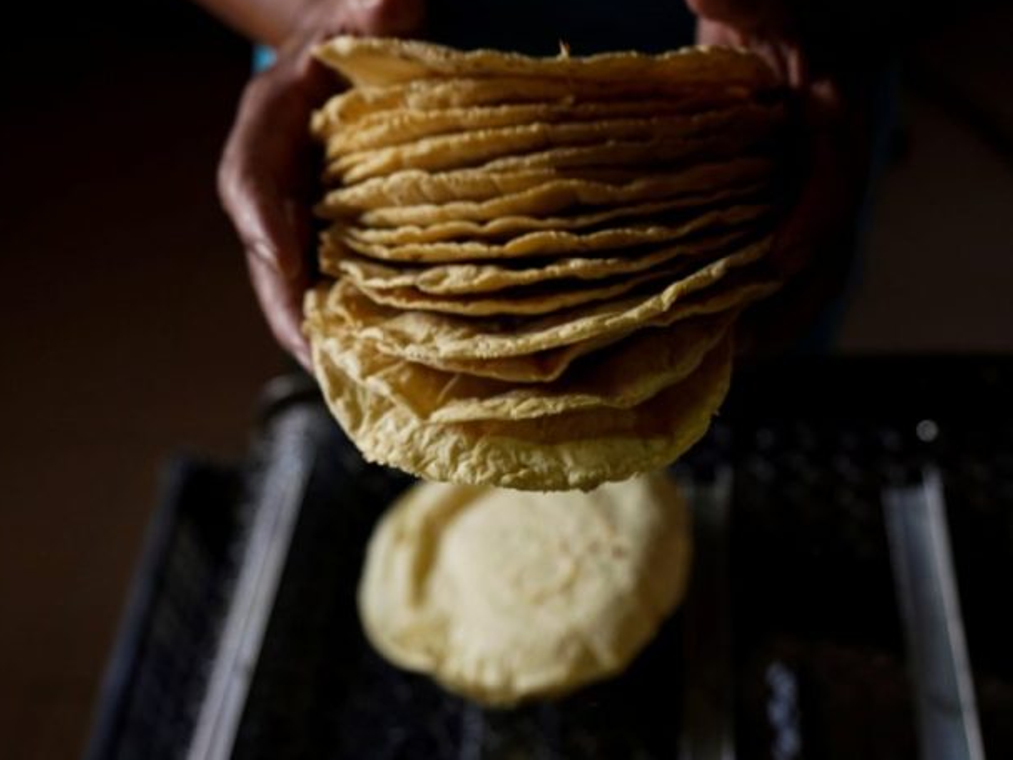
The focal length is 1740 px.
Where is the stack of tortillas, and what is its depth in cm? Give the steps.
Position in the image: (538, 254)
Opposite edges: (322, 380), (782, 114)
Apparent span = sqrt((782 - 322)^2 + (380 - 114)^2) = 531 px
Physical span ≈ 15.7 cm
Distance from the camera = focal length * physical span / apparent span = 1740 * 15.7 / 531 = 51.4 cm
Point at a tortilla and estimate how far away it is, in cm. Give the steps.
Position in the image: (513, 65)
Opposite edges: (314, 52), (777, 75)
Apparent span = sqrt((777 - 314)^2 + (75 - 52)^2) = 464 px
Physical span ≈ 13.9 cm
Distance from the camera = focal length * physical span / apparent span = 1740 * 13.9 / 464 = 52.1 cm
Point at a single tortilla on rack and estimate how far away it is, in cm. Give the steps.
Position in the image: (523, 585)
Opposite edges: (360, 605), (690, 559)
Apparent span = sqrt((690 - 360)^2 + (605 - 559)^2) = 333 px
Physical span ≈ 13.4 cm
Distance from the camera = focal length * physical span / apparent span = 1740 * 13.4 / 333 = 70.0 cm
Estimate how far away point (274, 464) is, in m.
0.769
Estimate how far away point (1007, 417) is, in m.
0.735
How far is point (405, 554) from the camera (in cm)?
72.0
